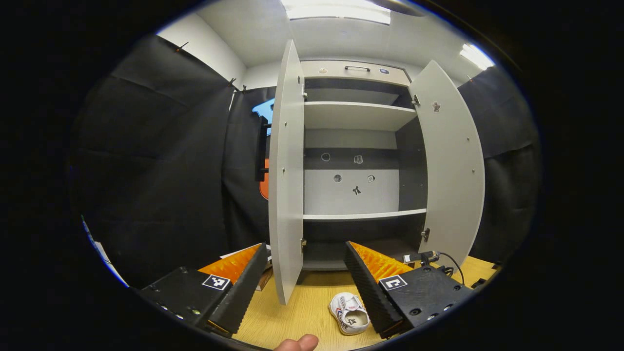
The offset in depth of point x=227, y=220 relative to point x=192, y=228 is 27.9 cm.
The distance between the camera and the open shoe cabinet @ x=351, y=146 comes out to 75.4 cm.
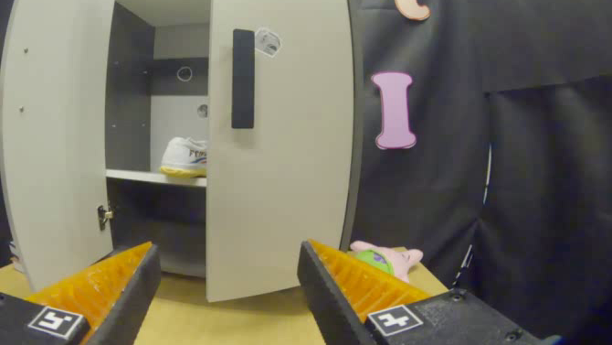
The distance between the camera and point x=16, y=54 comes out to 21.2 cm.
